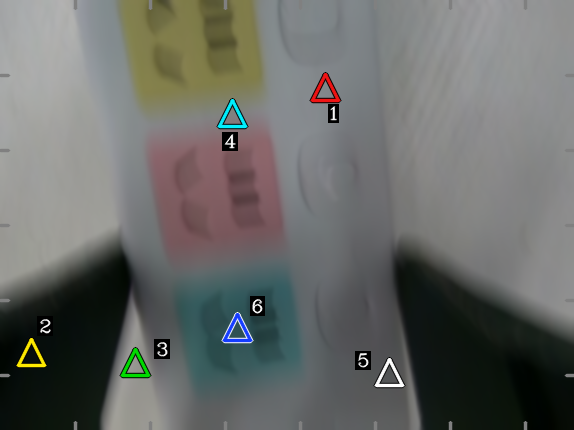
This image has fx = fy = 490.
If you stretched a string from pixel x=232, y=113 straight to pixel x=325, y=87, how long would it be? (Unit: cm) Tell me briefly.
The distance from pixel x=232, y=113 to pixel x=325, y=87 is 2.6 cm.
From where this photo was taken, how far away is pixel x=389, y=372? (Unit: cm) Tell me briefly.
Seen from the camera, pixel x=389, y=372 lies at a depth of 15.1 cm.
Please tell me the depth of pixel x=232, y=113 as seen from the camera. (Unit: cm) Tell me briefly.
In camera coordinates, pixel x=232, y=113 has a depth of 12.9 cm.
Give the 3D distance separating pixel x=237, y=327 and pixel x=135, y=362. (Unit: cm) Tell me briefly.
Going straight from pixel x=237, y=327 to pixel x=135, y=362 covers 6.9 cm.
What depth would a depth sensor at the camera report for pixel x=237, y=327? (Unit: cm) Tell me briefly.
Along the camera's viewing axis, pixel x=237, y=327 is 14.3 cm out.
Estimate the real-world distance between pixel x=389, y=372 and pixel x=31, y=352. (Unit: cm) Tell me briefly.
Pixel x=389, y=372 and pixel x=31, y=352 sit about 10.1 cm from each other.
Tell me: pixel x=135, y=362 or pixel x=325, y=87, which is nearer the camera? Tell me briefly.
For pixel x=135, y=362 versus pixel x=325, y=87, closer to the camera is pixel x=325, y=87.
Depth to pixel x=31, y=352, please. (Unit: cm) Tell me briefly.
From the lens, pixel x=31, y=352 is about 9.0 cm away.
